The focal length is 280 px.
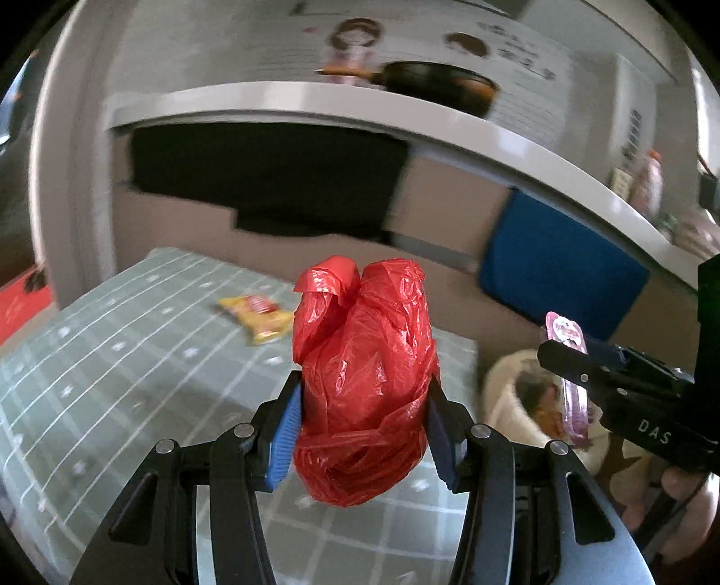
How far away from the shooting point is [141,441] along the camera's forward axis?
0.540ft

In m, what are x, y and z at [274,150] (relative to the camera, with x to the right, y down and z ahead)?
(-0.138, -0.245, 0.382)

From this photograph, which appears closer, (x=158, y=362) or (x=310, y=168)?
(x=158, y=362)

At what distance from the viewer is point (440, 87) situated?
0.45 m

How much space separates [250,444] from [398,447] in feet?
0.19

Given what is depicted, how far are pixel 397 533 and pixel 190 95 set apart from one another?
2.301 feet

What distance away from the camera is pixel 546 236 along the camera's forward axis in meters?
0.36

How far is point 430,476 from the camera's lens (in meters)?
0.22

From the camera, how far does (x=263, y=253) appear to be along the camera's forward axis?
483 millimetres

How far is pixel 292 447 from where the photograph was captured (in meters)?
0.09

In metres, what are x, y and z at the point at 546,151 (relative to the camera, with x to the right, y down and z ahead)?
(0.269, -0.218, 0.287)

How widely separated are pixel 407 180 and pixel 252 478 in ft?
1.34

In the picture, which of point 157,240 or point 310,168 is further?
point 157,240

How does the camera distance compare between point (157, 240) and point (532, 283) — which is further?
point (157, 240)

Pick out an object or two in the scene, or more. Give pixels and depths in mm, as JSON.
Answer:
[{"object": "grey checked table", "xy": [135, 383], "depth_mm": 212}, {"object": "white-lined trash bin", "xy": [515, 399], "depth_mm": 299}, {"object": "crumpled red plastic bag", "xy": [365, 378], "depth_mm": 96}, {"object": "dark pan", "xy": [441, 86], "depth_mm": 440}, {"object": "white counter", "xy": [315, 101], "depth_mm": 326}, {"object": "yellow snack wrapper", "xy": [261, 317], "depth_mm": 354}]

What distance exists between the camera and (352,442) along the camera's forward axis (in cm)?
9.2

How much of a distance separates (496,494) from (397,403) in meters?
0.05

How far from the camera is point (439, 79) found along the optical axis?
0.43m
